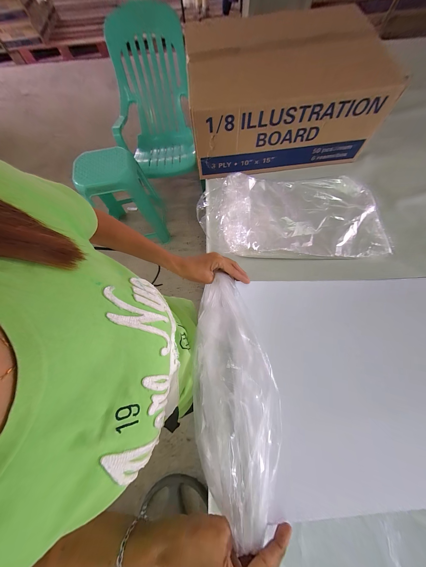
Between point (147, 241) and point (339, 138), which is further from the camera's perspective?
point (339, 138)

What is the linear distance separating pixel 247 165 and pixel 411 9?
150.0 centimetres

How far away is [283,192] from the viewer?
24.29 inches

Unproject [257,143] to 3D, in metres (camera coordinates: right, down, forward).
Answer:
(0.134, -0.421, 0.565)

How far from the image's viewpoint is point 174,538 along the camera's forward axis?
20.9 centimetres

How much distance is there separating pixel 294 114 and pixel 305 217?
0.266m

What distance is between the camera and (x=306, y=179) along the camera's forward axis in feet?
2.065

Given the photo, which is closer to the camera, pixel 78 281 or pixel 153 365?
pixel 78 281

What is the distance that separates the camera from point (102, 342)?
18.7 cm

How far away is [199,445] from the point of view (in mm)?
284

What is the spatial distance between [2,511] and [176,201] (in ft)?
6.663

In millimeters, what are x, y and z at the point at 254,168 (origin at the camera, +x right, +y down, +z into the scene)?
(144, -394, 647)

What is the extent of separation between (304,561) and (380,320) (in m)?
0.490

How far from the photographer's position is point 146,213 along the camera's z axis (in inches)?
62.52

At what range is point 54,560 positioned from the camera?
0.207 m

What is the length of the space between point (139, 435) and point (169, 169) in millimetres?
1761

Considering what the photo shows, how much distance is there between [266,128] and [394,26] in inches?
57.54

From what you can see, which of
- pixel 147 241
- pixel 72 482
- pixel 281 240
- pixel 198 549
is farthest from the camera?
pixel 281 240

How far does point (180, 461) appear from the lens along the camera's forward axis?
1.165m

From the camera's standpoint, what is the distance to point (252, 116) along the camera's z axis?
1.616 feet

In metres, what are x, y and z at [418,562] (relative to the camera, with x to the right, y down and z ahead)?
(0.374, 0.508, 0.343)

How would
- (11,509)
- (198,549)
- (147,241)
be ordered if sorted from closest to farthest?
(11,509)
(198,549)
(147,241)

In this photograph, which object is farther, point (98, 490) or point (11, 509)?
point (98, 490)
